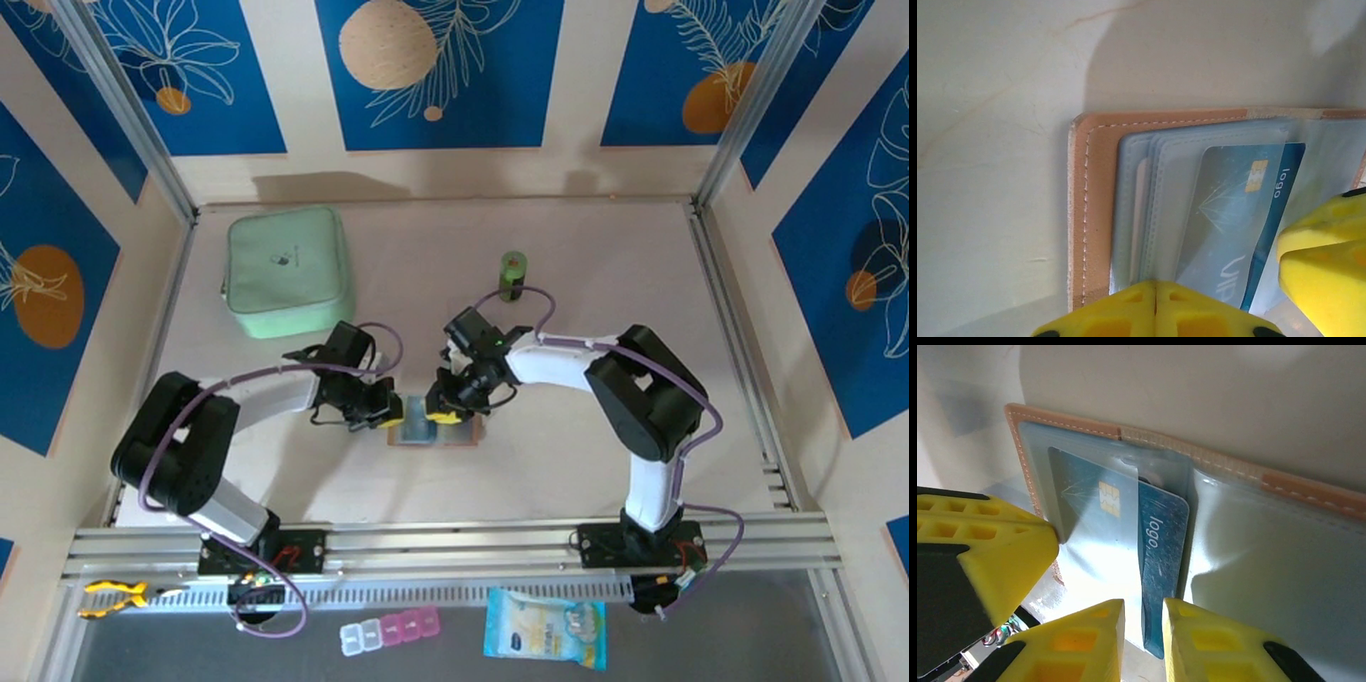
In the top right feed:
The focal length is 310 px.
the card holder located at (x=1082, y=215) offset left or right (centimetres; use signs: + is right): -1.9
